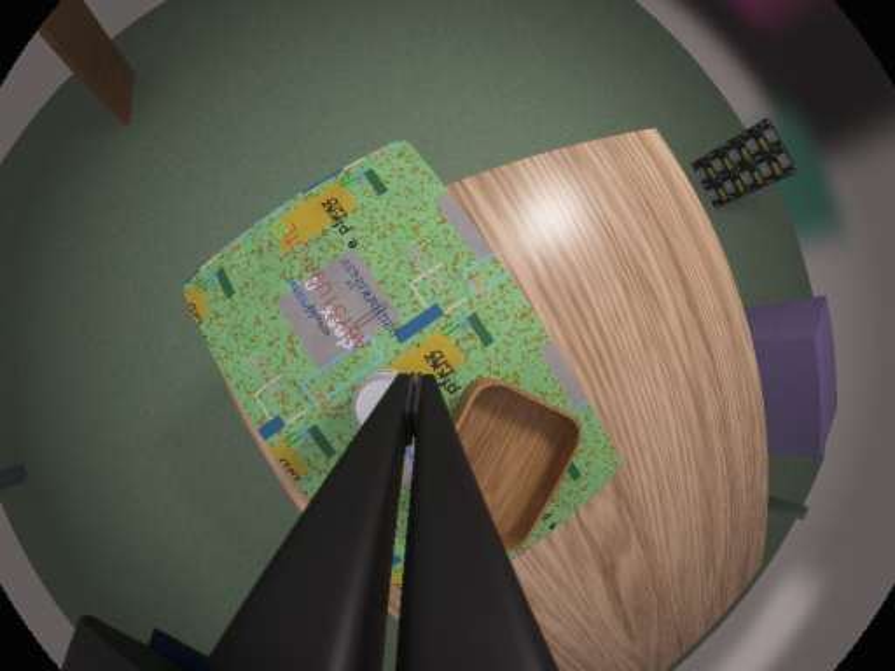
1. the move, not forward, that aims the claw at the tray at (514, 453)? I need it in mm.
right by 101; down by 238
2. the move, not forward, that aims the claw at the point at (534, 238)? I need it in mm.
right by 135; up by 8
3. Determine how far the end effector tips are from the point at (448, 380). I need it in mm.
261
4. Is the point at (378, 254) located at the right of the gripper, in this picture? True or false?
false
